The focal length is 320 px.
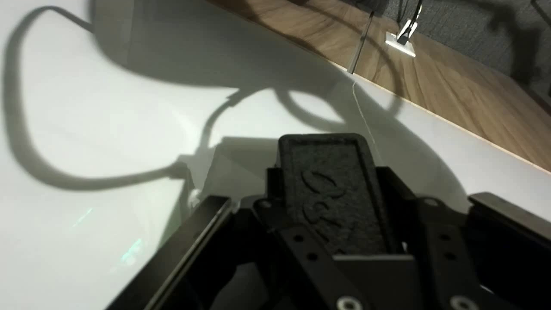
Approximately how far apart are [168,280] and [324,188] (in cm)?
8.4

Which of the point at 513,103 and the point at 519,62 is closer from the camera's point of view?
the point at 513,103

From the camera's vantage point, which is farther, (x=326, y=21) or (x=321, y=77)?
(x=326, y=21)

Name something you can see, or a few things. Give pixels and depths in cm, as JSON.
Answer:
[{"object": "white plate", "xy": [403, 43], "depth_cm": 83.3}, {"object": "black block", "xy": [326, 162], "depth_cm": 16.0}]

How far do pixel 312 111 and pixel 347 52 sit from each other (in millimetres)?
268

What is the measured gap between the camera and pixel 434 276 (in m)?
0.076

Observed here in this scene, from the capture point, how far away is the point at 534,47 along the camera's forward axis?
1143mm

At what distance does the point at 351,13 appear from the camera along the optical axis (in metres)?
0.925

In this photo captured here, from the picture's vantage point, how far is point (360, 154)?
16.2 centimetres

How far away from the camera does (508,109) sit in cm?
70.3

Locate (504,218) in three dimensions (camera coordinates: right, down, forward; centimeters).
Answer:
(8.0, 2.2, 11.1)

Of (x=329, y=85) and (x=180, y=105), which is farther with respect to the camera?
(x=329, y=85)

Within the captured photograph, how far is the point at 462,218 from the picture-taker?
123 millimetres

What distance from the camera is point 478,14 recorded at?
45.19 inches

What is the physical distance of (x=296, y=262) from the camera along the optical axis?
3.33 inches

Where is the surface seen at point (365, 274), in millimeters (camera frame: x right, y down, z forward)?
(26, 34, 89)

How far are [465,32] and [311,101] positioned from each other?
1127 millimetres

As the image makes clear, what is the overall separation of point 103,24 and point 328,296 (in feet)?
1.175
